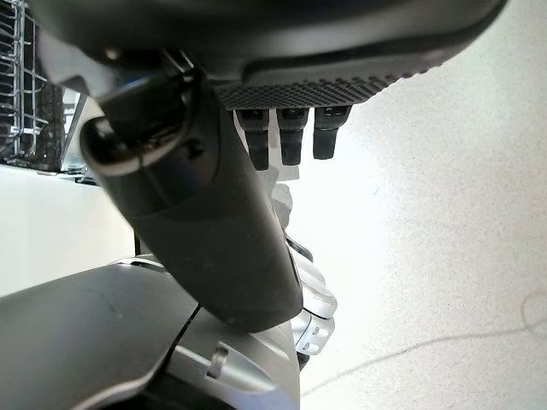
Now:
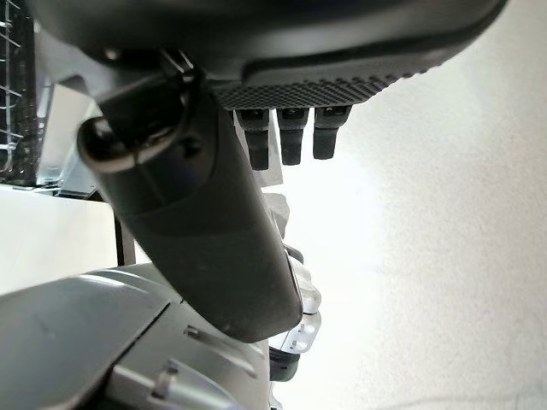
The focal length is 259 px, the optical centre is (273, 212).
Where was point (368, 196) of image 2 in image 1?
[386, 196]
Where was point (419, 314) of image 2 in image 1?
[428, 316]
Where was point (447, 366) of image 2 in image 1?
[452, 368]
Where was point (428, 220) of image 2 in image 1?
[445, 224]
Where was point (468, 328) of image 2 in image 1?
[477, 332]
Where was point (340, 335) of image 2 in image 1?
[348, 331]
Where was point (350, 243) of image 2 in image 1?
[364, 241]
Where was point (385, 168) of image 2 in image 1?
[405, 168]
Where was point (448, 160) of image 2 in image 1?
[470, 163]
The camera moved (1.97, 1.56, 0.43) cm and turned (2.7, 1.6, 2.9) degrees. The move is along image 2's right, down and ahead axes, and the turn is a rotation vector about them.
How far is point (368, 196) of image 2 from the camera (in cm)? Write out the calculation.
Match in image 1: (386, 196)
Lens distortion: small
Corrected for the turn = (386, 196) rotated by (-2.7, -1.6, -2.9) degrees = (377, 203)
Shift in x = 377 - 368 = 9 px, too small to triangulate
Depth: about 62.8 cm
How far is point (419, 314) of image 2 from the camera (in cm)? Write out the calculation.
Match in image 1: (428, 316)
Lens distortion: small
Corrected for the turn = (428, 316) rotated by (-2.7, -1.6, -2.9) degrees = (427, 321)
Shift in x = 427 - 419 = 8 px, too small to triangulate
Depth: about 58.0 cm
